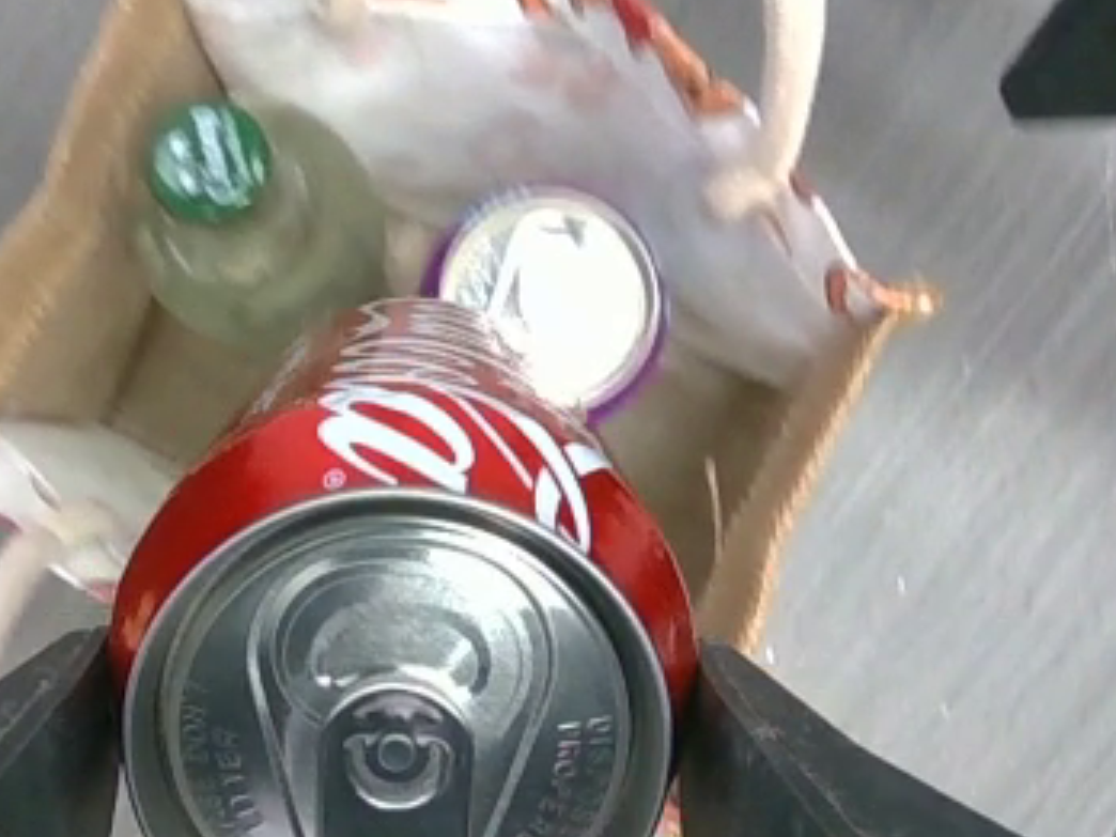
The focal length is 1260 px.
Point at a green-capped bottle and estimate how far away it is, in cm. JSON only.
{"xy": [206, 161], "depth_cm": 25.9}
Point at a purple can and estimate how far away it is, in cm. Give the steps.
Position in the image: (553, 290)
Opposite edges: (474, 208), (646, 366)
Span in the image = sqrt((646 - 474)^2 + (366 - 208)^2) = 234 px
Physical span: about 5.9 cm
Depth = focal length * physical span / span in the image = 1260 * 5.9 / 234 = 31.8 cm
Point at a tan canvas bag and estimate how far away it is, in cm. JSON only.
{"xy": [24, 274], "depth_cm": 28.7}
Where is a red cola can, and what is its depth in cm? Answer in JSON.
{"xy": [399, 707], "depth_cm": 12.2}
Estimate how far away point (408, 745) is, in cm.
12.3
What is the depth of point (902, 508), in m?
0.419
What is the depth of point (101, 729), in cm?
13.4
